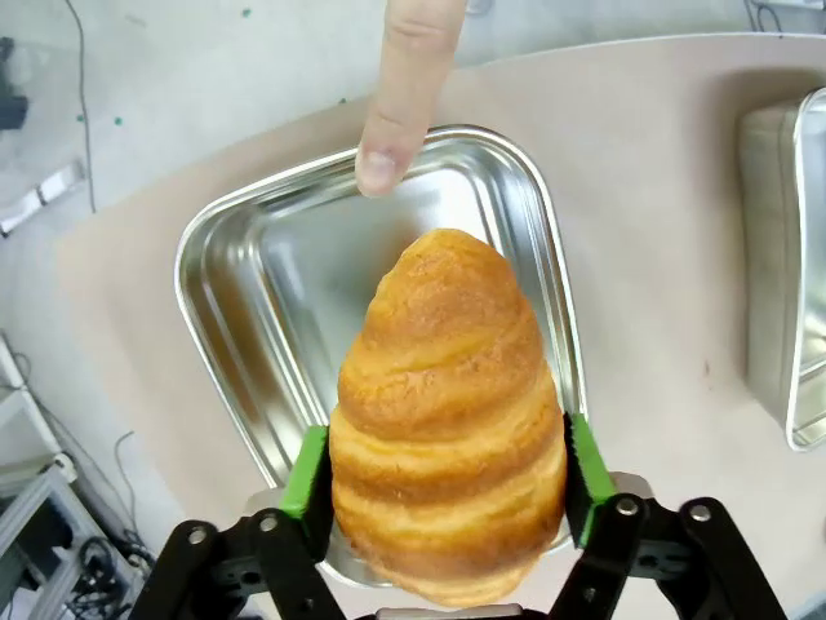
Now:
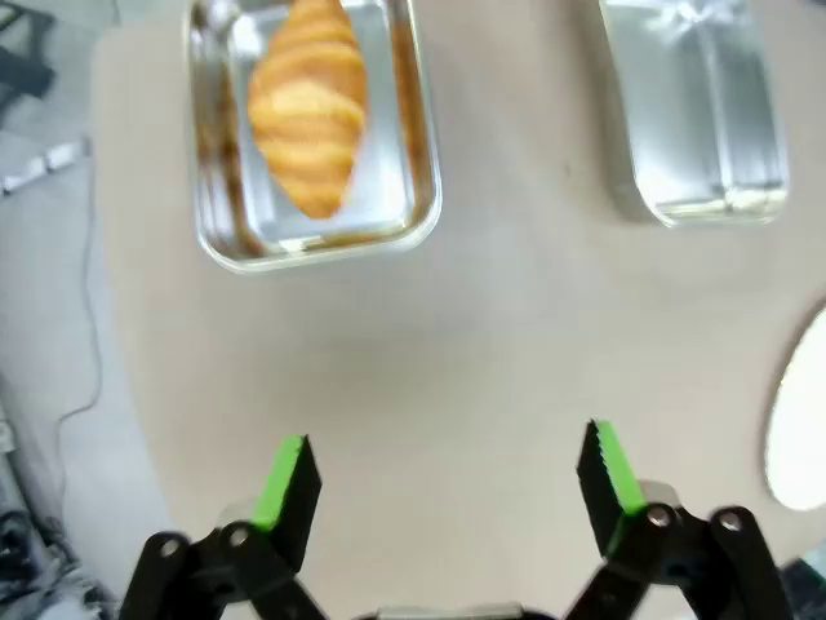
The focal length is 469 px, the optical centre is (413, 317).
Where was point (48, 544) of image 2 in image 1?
[127, 556]
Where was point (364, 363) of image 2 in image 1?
hidden
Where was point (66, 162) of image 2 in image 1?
[59, 191]
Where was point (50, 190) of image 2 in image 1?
[51, 223]
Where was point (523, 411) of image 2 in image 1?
hidden
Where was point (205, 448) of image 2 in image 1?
out of view
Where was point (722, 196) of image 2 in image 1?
out of view
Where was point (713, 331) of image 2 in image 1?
[806, 461]
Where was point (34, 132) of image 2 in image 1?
[19, 165]
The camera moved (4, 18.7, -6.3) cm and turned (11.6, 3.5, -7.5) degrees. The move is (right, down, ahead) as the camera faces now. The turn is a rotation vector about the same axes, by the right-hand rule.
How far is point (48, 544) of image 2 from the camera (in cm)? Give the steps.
Same point in image 1: (127, 556)
Lens distortion: too large to triangulate
Depth ≈ 121.6 cm
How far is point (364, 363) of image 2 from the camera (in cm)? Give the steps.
Same point in image 1: hidden, so can't triangulate
Depth ≈ 29.6 cm
